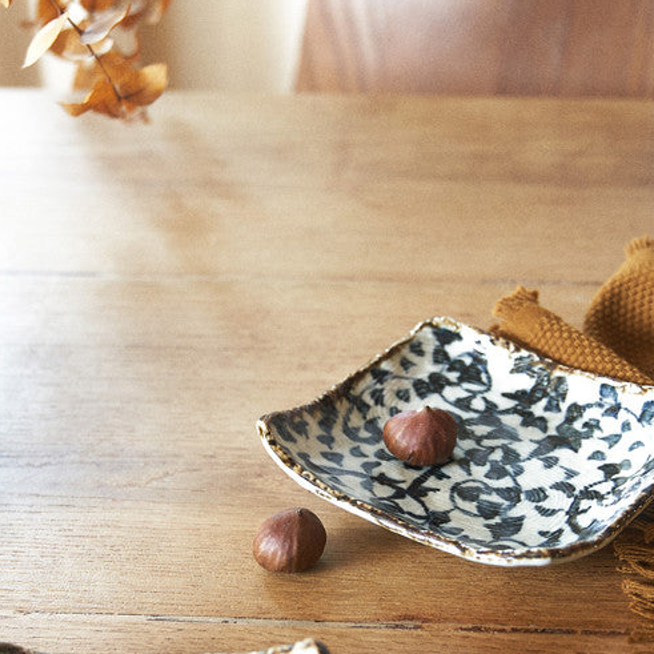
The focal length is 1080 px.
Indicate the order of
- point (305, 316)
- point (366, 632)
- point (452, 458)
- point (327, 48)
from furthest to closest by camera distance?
point (327, 48), point (305, 316), point (452, 458), point (366, 632)

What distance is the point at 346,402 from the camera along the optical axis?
29.0 inches

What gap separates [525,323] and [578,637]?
0.27m

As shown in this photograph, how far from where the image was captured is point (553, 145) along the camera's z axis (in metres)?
1.21

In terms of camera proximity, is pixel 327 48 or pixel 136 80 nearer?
pixel 136 80

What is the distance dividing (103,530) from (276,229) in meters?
0.45

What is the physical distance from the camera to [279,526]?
61cm

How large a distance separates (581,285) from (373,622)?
451mm

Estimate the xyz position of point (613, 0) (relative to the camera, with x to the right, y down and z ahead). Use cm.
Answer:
(39, -45, 148)

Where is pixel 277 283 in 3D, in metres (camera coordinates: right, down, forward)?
(-0.04, -0.04, 0.95)

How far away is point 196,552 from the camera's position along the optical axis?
63cm

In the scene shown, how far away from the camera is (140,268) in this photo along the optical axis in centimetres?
98

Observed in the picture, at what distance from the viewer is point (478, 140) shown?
1224mm

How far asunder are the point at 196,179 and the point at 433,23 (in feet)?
1.85

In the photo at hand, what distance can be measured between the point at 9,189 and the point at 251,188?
25 centimetres

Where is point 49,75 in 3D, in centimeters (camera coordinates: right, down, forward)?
(-54, -49, 208)

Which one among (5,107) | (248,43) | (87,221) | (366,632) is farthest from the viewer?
(248,43)

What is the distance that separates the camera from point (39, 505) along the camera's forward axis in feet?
2.21

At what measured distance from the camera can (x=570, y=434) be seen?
2.35 feet

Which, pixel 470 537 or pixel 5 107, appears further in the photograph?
pixel 5 107

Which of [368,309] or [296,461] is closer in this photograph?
[296,461]

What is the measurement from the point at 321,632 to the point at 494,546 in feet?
0.39

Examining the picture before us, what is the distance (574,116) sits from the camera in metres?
1.28
